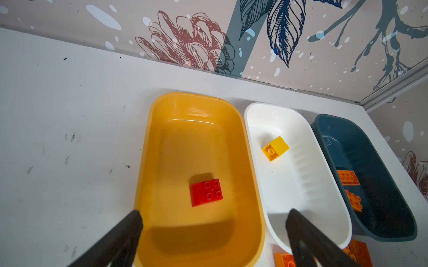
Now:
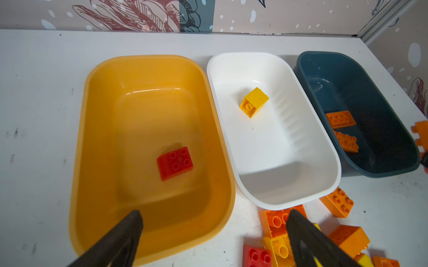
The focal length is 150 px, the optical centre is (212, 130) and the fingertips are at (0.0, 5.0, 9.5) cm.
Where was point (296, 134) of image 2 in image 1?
[309, 184]
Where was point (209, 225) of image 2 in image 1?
[237, 260]
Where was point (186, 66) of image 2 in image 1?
[227, 109]
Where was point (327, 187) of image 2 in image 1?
[339, 242]
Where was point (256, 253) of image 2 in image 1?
out of view
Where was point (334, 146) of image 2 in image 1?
[345, 204]
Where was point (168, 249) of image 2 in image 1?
out of view
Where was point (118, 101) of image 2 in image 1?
[163, 125]
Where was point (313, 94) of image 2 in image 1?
[328, 152]
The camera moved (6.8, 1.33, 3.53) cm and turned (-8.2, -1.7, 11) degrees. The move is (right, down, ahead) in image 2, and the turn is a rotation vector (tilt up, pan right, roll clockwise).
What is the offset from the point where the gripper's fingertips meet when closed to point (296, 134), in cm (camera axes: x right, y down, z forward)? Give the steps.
Same point in image 1: (309, 184)
Lens distortion: small
With the camera's turn undone = (309, 184) rotated by (8.2, 1.7, -11) degrees = (319, 142)
Disparity in x = 319 − 296 = 23 px
Pixels from centre = 319 − 212 = 107 px
Depth = (focal length × move right − pixels from centre × move ahead) / disparity = (150 × 6.8 − 107 × 3.53) / 23 = (1020 − 377.71) / 23 = 642.29 / 23 = 27.9 cm
Right of the camera ≈ 15.5 cm
Down from the camera ≈ 0.6 cm
From the fingertips = (right, down, depth) − fingertips = (15.5, 0.6, 27.9) − (0.0, 5.0, 9.5) = (15.5, -4.4, 18.4) cm
Between the fingers? no
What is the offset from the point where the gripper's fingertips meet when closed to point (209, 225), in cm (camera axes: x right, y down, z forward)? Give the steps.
Same point in image 1: (237, 260)
Lens distortion: small
With the camera's turn undone = (237, 260) rotated by (8.2, 1.7, -11) degrees = (259, 221)
Disparity in x = 259 − 209 = 50 px
Pixels from centre = 259 − 212 = 47 px
Depth = (focal length × move right − pixels from centre × move ahead) / disparity = (150 × 6.8 − 47 × 3.53) / 50 = (1020 − 165.91) / 50 = 854.09 / 50 = 17.1 cm
Right of the camera ≈ -0.4 cm
Down from the camera ≈ 10.1 cm
From the fingertips = (right, down, depth) − fingertips = (-0.4, 10.1, 17.1) − (0.0, 5.0, 9.5) = (-0.4, 5.1, 7.6) cm
Between the fingers? no
